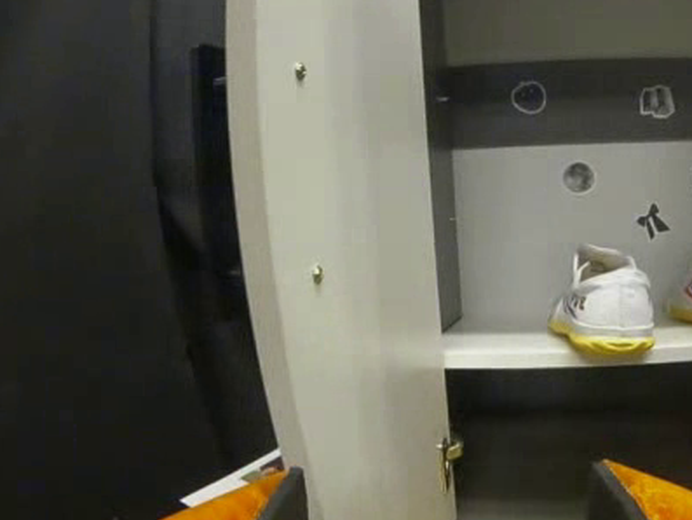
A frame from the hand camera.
Nearer to camera: point <687, 25>, or point <53, 173>?
[1] point <53, 173>
[2] point <687, 25>

2

Estimate how far from the lens point <63, 452> is.
[1] 139.2 centimeters
[2] 81.5 centimeters
[3] 237.6 centimeters
[4] 405.5 centimeters

2

Depth of point <121, 184> from the viewer?
[1] 57.0 centimeters
[2] 90.6 centimeters
[3] 35.9 centimeters
[4] 143.9 centimeters

2

What is the distance between the camera and point <53, 290>?
[1] 118.1 centimeters
[2] 81.3 centimeters

2

Could you figure out which of point <499, 177> and point <35, 391> is farther away?
[1] point <35, 391>
[2] point <499, 177>

1

